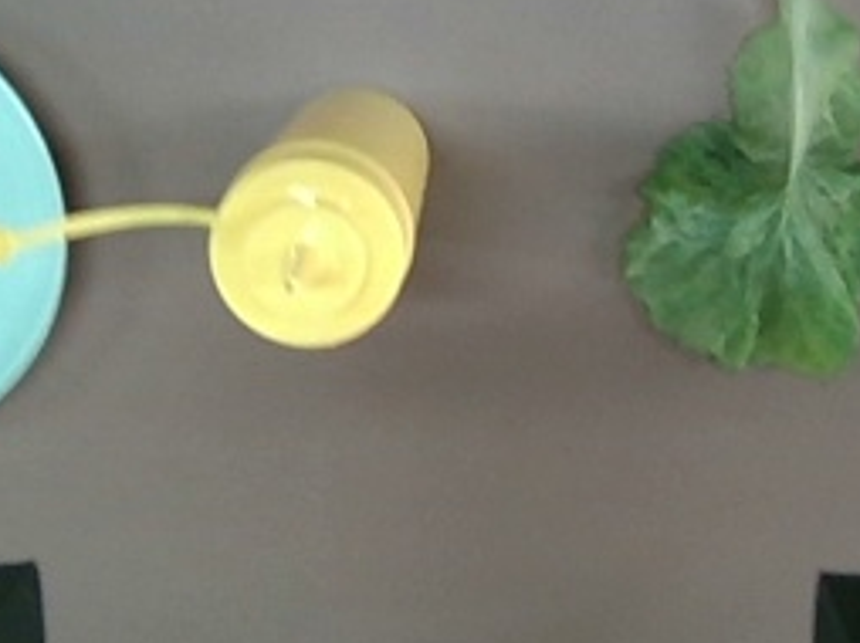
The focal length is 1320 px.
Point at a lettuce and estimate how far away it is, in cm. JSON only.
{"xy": [773, 221], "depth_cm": 56.5}
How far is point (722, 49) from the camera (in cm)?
56.9
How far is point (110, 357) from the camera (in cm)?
58.7
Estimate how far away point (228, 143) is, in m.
0.57
